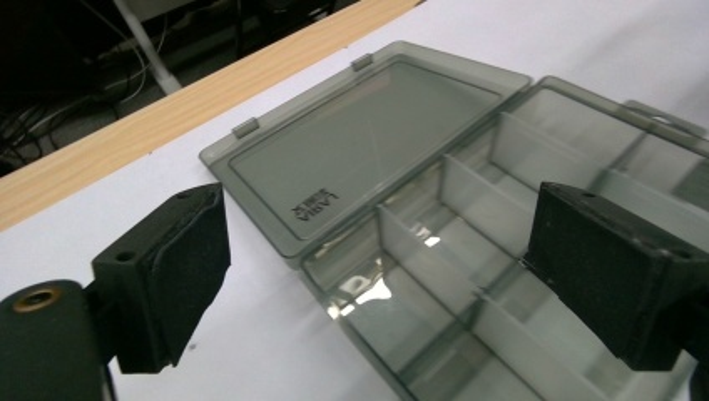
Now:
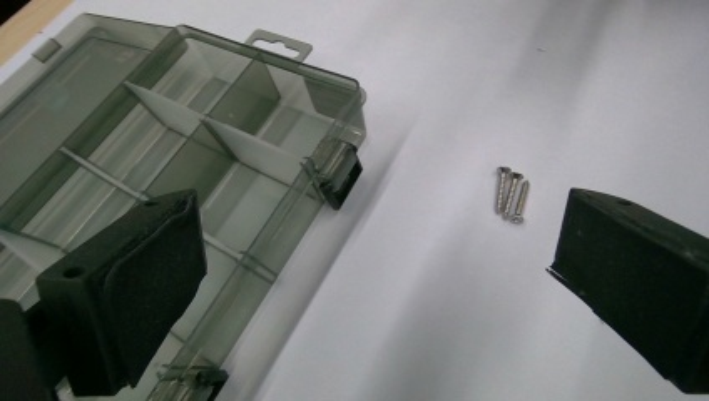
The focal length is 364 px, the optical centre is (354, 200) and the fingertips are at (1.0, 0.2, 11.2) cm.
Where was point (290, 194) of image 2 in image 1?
out of view
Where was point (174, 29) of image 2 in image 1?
[534, 78]
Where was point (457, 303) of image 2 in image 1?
out of view
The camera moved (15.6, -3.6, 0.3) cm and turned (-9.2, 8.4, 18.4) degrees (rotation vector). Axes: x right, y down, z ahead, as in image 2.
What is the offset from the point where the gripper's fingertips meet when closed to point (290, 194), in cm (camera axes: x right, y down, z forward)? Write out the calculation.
Match in image 1: out of view, so can't triangulate
Estimated depth ≈ 15.6 cm
Right of the camera = (x - centre x) · depth / focal length = (290 - 354) · 15.6 / 364 = -2.7 cm
Down from the camera = (y - centre y) · depth / focal length = (194 - 200) · 15.6 / 364 = -0.3 cm
From the fingertips = (right, down, depth) - fingertips = (-2.7, -0.3, 15.6) - (1.0, 0.2, 11.2) = (-3.7, -0.5, 4.4) cm
Between the fingers? no
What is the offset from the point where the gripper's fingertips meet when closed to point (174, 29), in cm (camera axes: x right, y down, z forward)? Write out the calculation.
Match in image 1: (534, 78)
Lens distortion: small
Without the rotation = (534, 78) rotated by (9.2, -8.4, -18.4) degrees = (427, -27)
Shift in x = 427 - 174 = 253 px
Pixels from centre = 427 - 354 = 73 px
Depth = (focal length · move right - pixels from centre · move ahead) / shift = (364 · 15.6 - 73 · 0.3) / 253 = (5678.4 - 21.9) / 253 = 5656.5 / 253 = 22.4 cm
Right of the camera ≈ -11.2 cm
Down from the camera ≈ -10.7 cm
From the fingertips = (right, down, depth) - fingertips = (-11.2, -10.7, 22.4) - (1.0, 0.2, 11.2) = (-12.2, -10.9, 11.2) cm
Between the fingers? no
